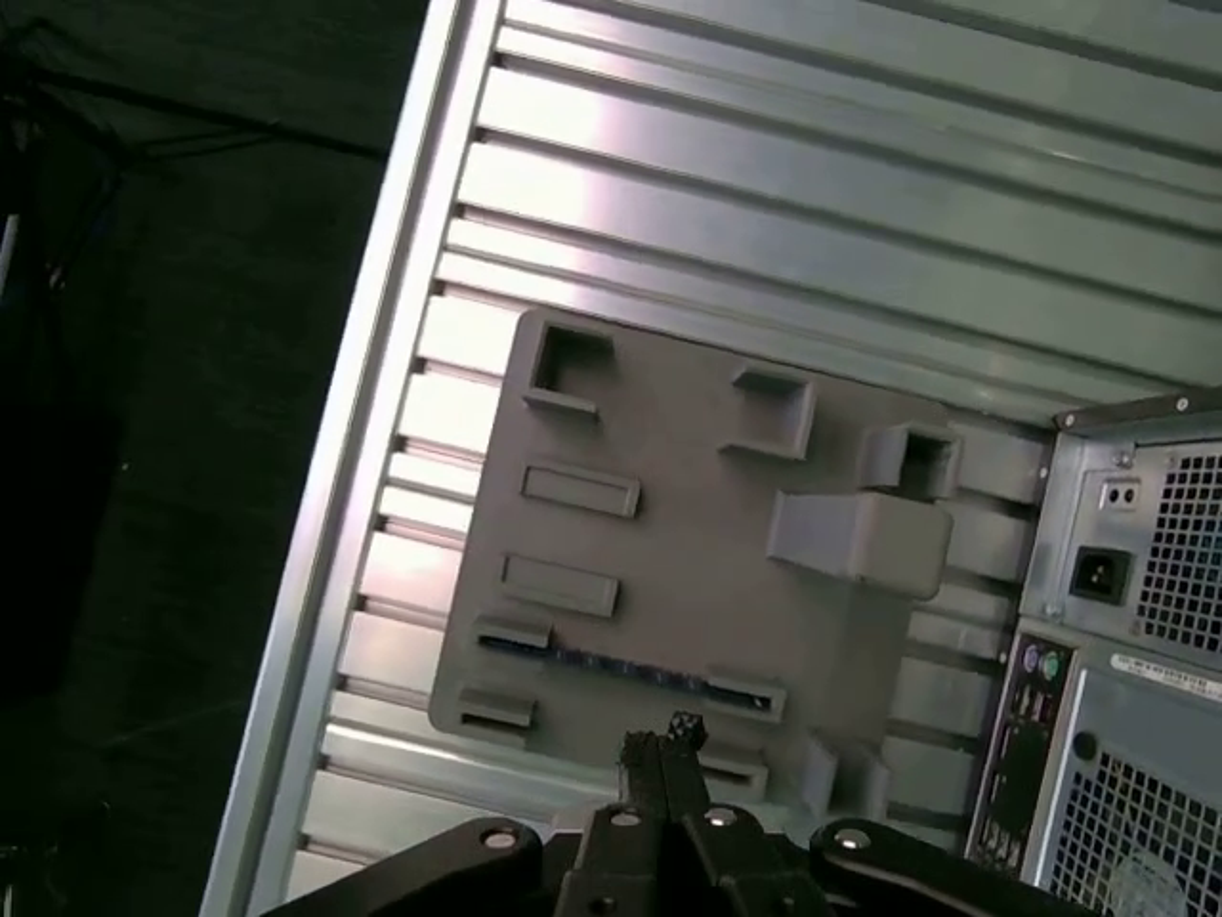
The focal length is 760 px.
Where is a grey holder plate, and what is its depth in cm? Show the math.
Position in the image: (625, 600)
Edges: (473, 514), (908, 616)
Apparent size = sqrt((908 - 473)^2 + (616 - 514)^2) = 447 px
Real size: about 21.7 cm
Distance from the camera = focal length * real size / apparent size = 760 * 21.7 / 447 = 36.9 cm
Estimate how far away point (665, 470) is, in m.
0.366
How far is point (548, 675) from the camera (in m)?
0.362
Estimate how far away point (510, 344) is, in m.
0.371
